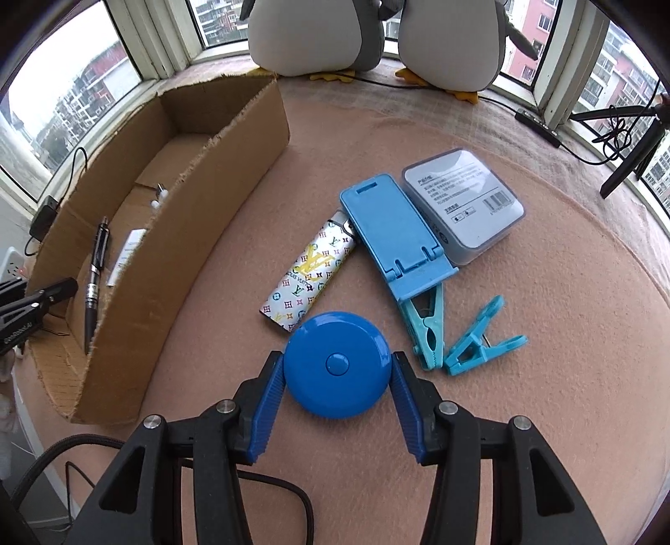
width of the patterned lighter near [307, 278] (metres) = 0.023
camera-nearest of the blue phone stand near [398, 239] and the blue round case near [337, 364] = blue round case
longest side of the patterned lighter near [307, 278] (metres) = 0.073
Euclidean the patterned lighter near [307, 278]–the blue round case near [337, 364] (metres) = 0.053
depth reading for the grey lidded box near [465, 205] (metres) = 0.137
